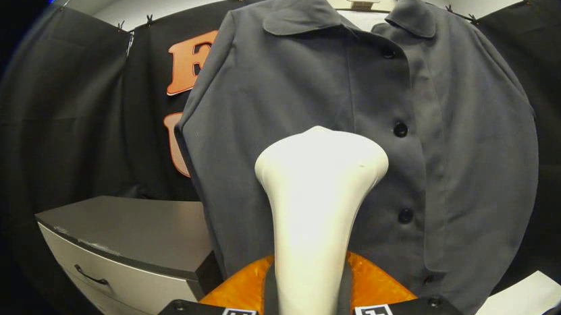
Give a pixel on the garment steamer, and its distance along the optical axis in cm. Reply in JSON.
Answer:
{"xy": [316, 234], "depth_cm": 11.0}

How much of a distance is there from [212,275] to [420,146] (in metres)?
0.297

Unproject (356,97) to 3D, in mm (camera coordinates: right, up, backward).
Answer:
(72, 67, -197)

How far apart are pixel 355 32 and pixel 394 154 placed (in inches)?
5.93

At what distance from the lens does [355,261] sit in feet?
0.372

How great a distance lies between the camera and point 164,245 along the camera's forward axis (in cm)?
27.1

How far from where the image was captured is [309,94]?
205mm

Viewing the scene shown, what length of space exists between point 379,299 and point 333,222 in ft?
0.180

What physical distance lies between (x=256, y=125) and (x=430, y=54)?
0.228 metres

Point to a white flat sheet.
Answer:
[522, 308]

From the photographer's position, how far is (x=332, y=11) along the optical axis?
0.197 m

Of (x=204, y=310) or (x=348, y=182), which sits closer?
(x=204, y=310)

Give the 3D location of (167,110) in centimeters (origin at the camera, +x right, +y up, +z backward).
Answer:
(-54.0, 25.3, -92.6)

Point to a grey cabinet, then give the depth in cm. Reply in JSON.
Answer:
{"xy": [130, 247], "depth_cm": 25.0}

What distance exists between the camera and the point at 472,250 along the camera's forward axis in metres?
0.161

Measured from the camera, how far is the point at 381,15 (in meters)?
0.209

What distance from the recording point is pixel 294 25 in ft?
0.683

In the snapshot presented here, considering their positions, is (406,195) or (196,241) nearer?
(406,195)

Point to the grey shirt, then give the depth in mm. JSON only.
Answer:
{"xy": [370, 133], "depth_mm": 191}

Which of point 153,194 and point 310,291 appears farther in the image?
point 153,194

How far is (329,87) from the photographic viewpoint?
20.1 centimetres
